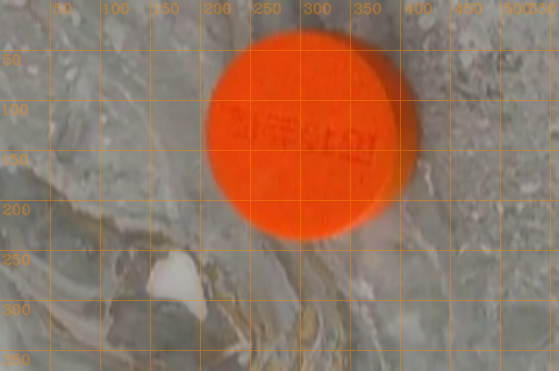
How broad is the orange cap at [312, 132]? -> Around 5.3 centimeters.
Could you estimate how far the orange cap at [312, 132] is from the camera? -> Around 19.1 centimeters.
